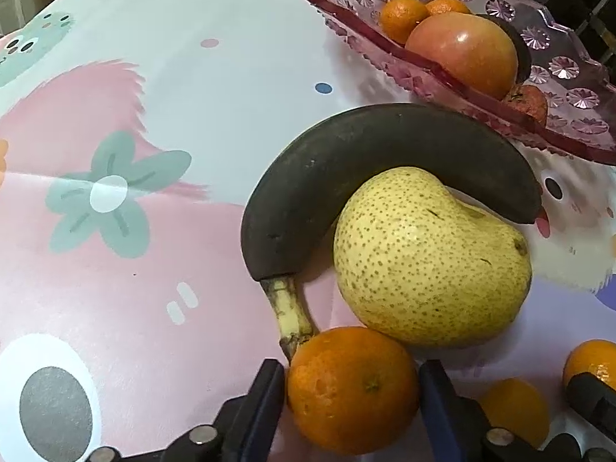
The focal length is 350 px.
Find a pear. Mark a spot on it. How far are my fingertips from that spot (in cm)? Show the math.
Where the fingertips would meet: pixel (346, 372), depth ≈ 13.1 cm
Pear: pixel (429, 259), depth ≈ 9.9 cm
Ahead = object depth - fingertip depth = 9.9 - 13.1 = -3.2 cm
Right of the fingertips ≈ 2.4 cm
Down from the fingertips ≈ -4.1 cm
Distance = sqrt(ahead^2 + right^2 + down^2) = sqrt((-3.2)^2 + 2.4^2 + (-4.1)^2) = 5.7 cm
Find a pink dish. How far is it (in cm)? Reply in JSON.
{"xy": [566, 82], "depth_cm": 22.4}
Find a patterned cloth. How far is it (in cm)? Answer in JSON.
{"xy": [120, 65], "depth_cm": 16.4}
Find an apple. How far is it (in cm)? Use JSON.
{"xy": [463, 51], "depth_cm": 14.9}
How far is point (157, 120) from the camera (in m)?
0.156
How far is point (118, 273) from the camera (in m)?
0.127
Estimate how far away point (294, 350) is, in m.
0.129
